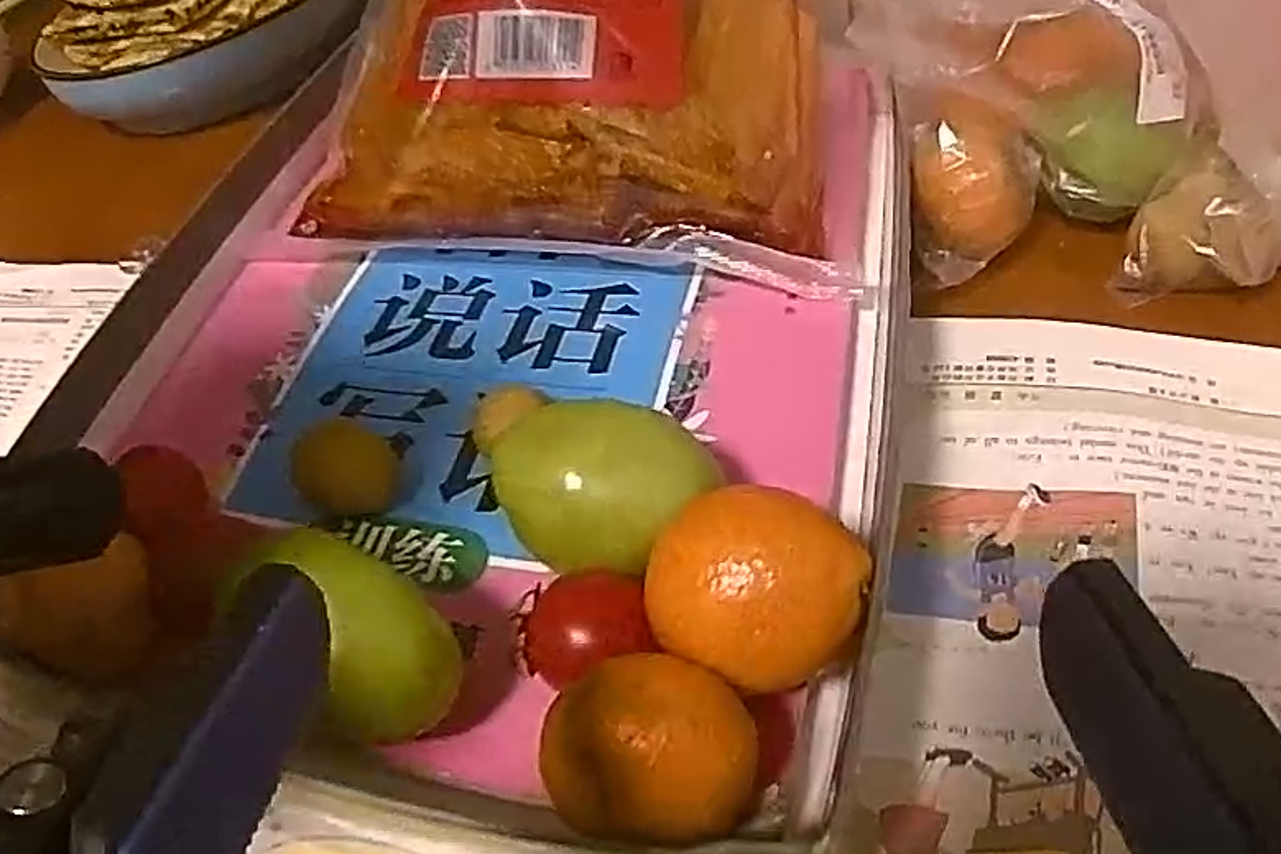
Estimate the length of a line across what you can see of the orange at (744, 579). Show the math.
Actual size ≈ 4.1 cm
Endpoints: (660, 534), (850, 636)
Size in pixels = √((850 − 660)² + (636 − 534)²) = 216 px
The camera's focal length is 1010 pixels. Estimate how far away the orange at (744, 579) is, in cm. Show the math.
Distance from the camera = focal length × actual size / size in pixels = 1010 × 4.1 / 216 = 19.2 cm
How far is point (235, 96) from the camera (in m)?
0.431
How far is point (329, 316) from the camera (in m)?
0.307
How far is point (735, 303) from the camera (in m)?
0.296
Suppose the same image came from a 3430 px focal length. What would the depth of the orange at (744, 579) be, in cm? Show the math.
Distance from the camera = focal length × actual size / size in pixels = 3430 × 4.1 / 216 = 65.1 cm
